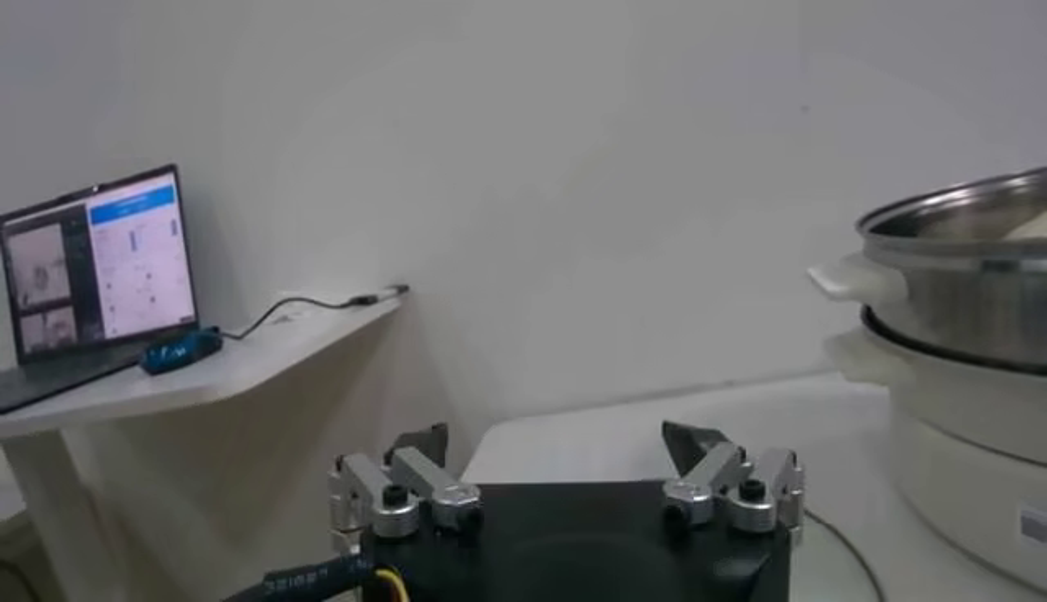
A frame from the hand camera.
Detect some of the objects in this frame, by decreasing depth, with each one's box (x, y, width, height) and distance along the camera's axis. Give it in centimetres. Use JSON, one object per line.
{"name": "laptop", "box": [0, 165, 198, 249], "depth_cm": 77.0}
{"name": "blue computer mouse", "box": [139, 327, 83, 48], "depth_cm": 53.8}
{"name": "white electric steamer pot", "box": [808, 170, 239, 421], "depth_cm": 30.2}

